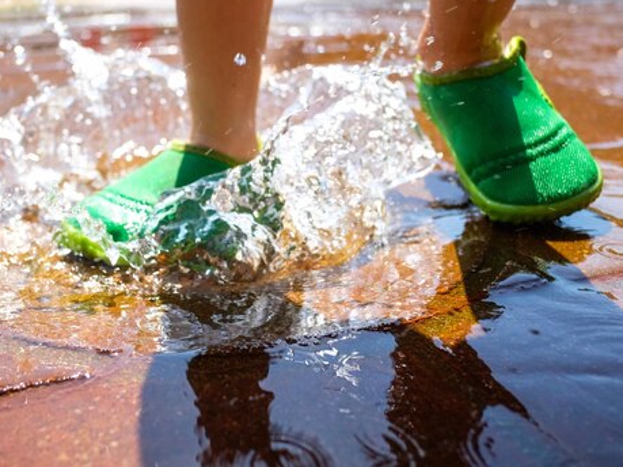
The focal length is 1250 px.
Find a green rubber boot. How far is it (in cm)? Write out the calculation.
Position in the image: (511, 141)
Edges: (449, 73), (573, 211)
Apparent span = √((573 - 449)² + (211 - 73)²) = 186 px
Actual span ≈ 10.5 cm
Depth = focal length × actual span / apparent span = 1250 × 10.5 / 186 = 70.6 cm
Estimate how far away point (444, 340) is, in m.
0.557
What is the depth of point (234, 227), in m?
0.671
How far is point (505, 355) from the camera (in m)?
0.540
